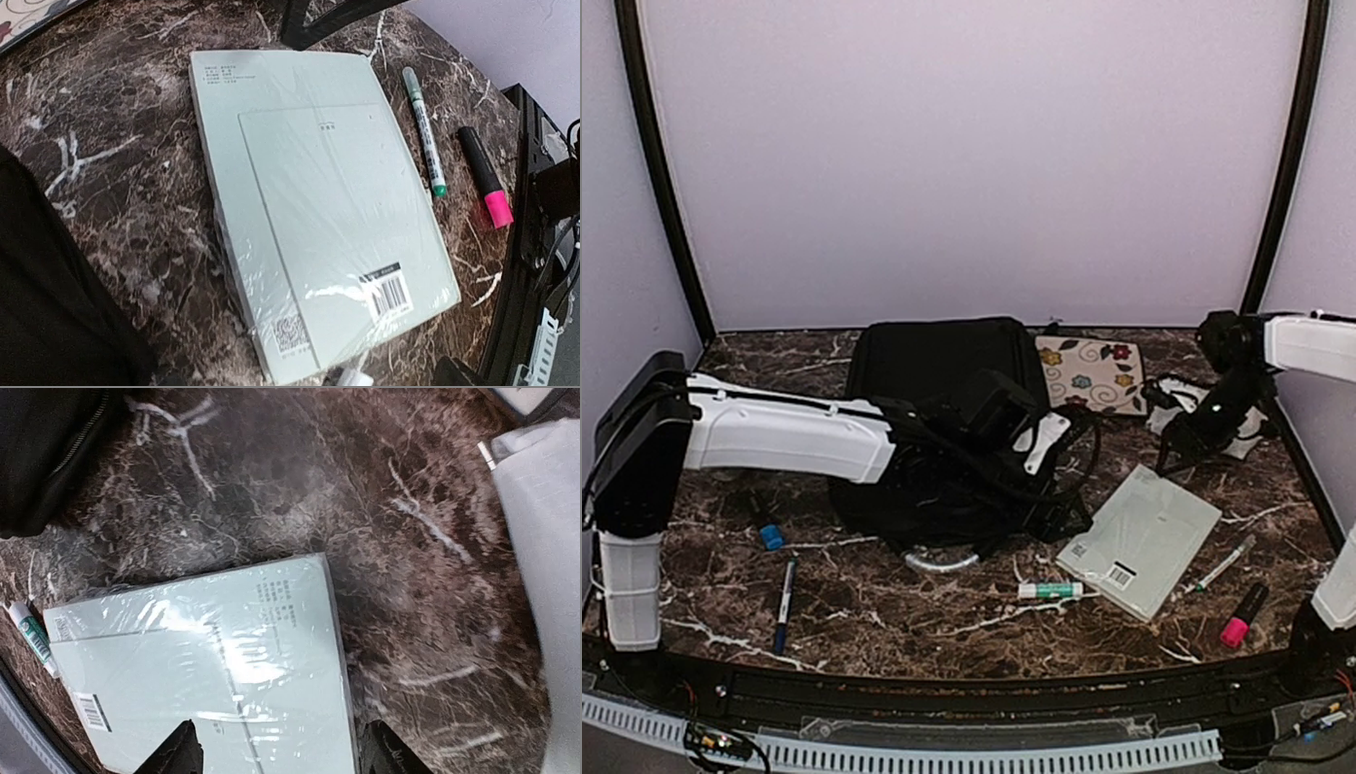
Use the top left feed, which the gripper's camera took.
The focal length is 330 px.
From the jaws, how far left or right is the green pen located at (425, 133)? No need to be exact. 10cm right.
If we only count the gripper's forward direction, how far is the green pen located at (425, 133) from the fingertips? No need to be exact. 22cm.
